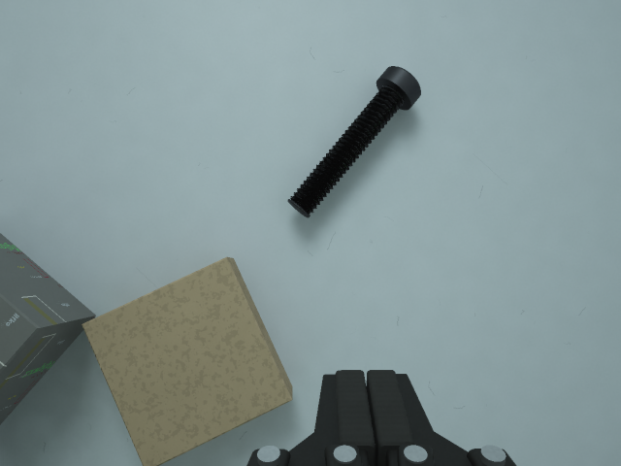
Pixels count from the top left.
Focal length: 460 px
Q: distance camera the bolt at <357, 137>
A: ~25.5 centimetres.
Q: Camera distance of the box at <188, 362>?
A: ~23.2 centimetres.
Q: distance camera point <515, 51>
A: ~28.1 centimetres.
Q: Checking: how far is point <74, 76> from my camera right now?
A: ~27.1 centimetres.
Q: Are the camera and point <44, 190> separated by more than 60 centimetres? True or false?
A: False.
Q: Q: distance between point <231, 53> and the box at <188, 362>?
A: ~17.7 centimetres.
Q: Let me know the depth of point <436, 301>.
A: ~26.7 centimetres.
